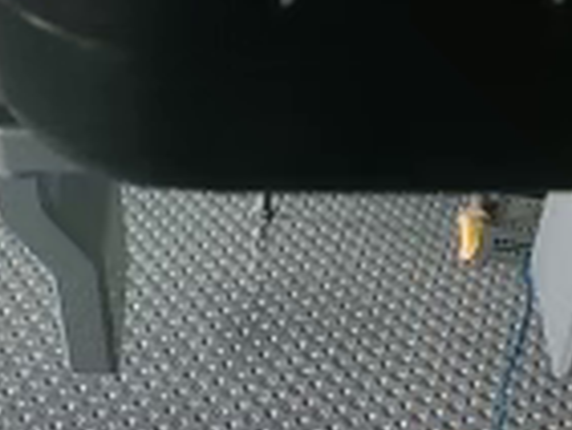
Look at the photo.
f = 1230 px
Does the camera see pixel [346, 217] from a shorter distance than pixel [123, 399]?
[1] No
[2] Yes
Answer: [1] No
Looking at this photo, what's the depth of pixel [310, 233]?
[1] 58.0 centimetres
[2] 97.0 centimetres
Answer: [2] 97.0 centimetres
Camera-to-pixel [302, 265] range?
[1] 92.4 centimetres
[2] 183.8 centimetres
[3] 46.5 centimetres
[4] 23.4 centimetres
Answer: [1] 92.4 centimetres
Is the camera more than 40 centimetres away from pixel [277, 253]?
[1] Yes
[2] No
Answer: [1] Yes
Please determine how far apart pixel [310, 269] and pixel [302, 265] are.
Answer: 0.7 centimetres
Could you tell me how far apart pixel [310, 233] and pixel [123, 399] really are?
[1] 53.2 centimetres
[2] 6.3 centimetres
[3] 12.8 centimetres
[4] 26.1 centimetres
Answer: [4] 26.1 centimetres
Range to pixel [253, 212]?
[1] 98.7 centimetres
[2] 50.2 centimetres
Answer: [1] 98.7 centimetres
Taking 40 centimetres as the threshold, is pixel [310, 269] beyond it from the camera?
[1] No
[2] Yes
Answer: [2] Yes
